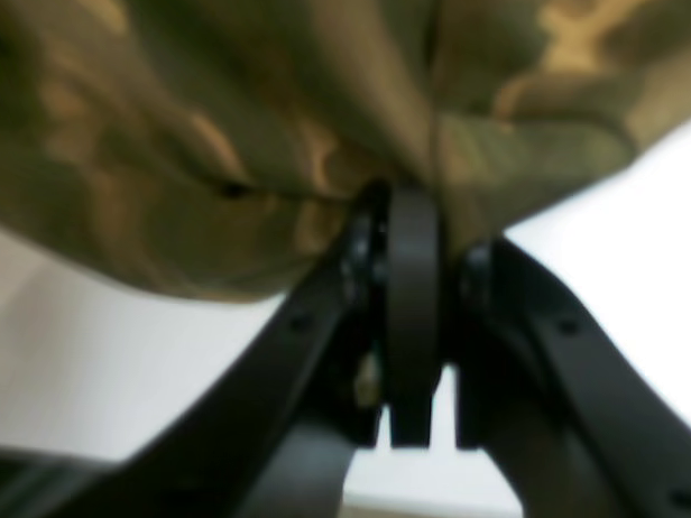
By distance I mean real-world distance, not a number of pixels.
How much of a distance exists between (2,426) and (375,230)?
193mm

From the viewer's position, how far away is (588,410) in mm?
64

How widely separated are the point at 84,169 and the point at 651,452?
13.9 centimetres

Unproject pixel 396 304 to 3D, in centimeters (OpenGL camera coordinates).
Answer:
(0.8, -0.7, -9.2)

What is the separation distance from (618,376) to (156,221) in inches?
4.52

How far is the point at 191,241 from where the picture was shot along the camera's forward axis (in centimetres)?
15.0

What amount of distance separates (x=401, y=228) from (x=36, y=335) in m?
0.166

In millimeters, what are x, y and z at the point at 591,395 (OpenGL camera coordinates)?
(28, -15, -66)

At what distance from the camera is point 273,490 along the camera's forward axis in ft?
0.212

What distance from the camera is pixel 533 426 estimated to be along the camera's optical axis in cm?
7.6

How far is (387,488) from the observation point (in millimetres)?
202

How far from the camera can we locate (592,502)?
0.197 feet

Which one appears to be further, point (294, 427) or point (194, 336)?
point (194, 336)

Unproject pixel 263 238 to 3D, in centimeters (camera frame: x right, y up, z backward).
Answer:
(-1.8, 0.5, -14.4)

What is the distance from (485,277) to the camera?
9.2cm

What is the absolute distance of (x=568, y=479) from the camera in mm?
66

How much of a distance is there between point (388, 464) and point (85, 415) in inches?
4.18

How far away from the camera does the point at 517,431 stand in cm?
8.1

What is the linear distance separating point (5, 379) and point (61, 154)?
109mm
